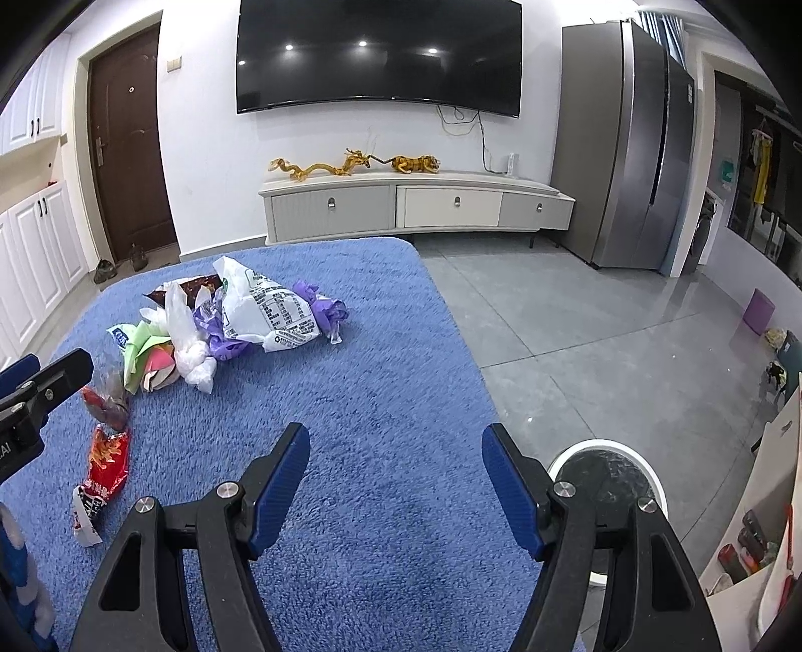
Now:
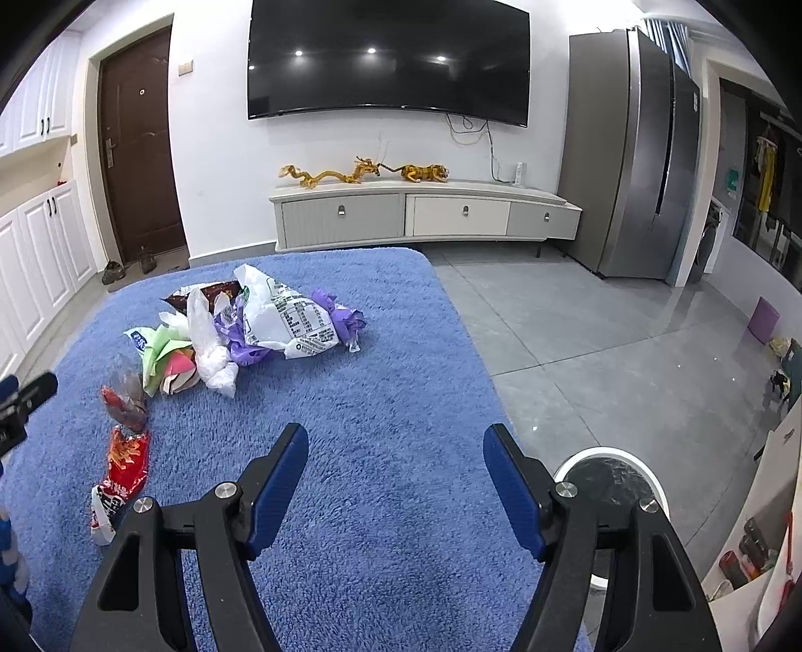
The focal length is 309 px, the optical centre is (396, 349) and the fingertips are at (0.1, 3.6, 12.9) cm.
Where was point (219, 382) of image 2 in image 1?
[196, 378]
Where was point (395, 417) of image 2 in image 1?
[376, 411]
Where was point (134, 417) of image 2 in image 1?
[115, 415]
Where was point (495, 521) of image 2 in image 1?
[483, 522]
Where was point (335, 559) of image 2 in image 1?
[313, 562]
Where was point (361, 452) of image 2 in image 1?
[341, 449]
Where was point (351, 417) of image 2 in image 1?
[331, 412]
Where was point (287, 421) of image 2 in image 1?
[265, 417]
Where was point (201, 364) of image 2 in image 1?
[180, 360]
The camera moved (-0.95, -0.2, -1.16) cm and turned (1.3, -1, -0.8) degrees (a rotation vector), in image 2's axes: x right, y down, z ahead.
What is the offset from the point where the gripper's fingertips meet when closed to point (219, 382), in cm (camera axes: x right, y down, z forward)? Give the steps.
Same point in image 1: (196, 378)
Lens distortion: too large to triangulate
Estimated depth ≈ 21.1 cm
Right of the camera ≈ -13.8 cm
Down from the camera ≈ 2.6 cm
Offset = (right, down, depth) - fingertips = (-13.8, 2.6, 21.1) - (0.1, 3.6, 12.9) = (-13.9, -1.0, 8.2) cm
If I closed now, would that point be between the fingertips? no
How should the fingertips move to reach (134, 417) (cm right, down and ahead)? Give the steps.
Same point in image 1: (115, 415)
Lens distortion: too large to triangulate
Estimated depth ≈ 18.3 cm
Right of the camera ≈ -21.8 cm
Down from the camera ≈ 5.6 cm
Offset = (right, down, depth) - fingertips = (-21.8, 5.6, 18.3) - (0.1, 3.6, 12.9) = (-21.9, 2.0, 5.4) cm
If I closed now, would that point be between the fingertips? no
